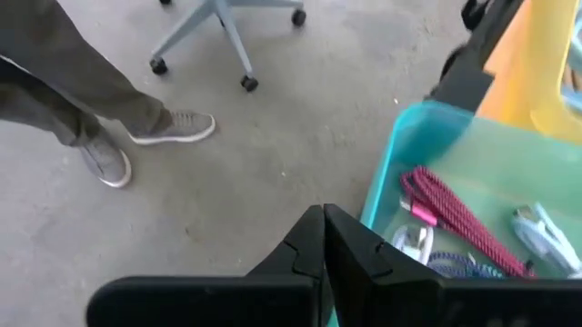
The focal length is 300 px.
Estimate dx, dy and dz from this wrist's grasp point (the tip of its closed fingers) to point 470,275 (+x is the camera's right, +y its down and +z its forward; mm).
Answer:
(97, 48, 65)

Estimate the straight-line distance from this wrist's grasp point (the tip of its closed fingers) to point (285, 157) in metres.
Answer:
0.977

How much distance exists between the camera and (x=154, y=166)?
1089 mm

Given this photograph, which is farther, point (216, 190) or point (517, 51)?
point (216, 190)

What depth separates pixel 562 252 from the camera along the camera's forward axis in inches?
6.85

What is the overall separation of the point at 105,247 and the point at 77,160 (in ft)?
1.196

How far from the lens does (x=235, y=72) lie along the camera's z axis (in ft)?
4.003

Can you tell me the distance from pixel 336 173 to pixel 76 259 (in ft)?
3.076

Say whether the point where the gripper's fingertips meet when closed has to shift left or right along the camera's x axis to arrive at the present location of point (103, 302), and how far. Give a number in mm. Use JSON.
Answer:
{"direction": "left", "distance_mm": 33}

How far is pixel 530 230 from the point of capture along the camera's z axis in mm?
178

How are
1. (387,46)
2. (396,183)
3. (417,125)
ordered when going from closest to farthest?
1. (417,125)
2. (396,183)
3. (387,46)

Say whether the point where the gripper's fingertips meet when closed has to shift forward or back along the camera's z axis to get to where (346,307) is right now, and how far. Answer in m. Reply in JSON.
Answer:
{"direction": "back", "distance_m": 0.034}

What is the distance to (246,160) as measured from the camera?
1.087m

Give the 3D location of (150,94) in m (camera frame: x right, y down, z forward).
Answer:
(-0.582, -0.291, 1.196)

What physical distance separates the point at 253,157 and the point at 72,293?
2.425ft

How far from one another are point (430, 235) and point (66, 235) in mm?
1215

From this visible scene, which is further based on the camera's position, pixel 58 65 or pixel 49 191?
pixel 49 191

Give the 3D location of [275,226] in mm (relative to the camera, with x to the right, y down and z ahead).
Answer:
(-55, 212, 1001)

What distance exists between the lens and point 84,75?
2.339 feet

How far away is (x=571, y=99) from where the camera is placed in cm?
18.6

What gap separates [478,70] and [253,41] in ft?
4.018

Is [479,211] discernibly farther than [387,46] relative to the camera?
No

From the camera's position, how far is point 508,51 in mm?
215

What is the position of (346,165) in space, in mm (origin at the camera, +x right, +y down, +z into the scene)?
(199, 4, 1066)

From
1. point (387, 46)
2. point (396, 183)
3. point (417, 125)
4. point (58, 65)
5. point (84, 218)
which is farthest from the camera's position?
point (387, 46)

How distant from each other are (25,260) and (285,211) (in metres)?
0.893

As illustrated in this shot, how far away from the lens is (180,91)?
1.196 metres
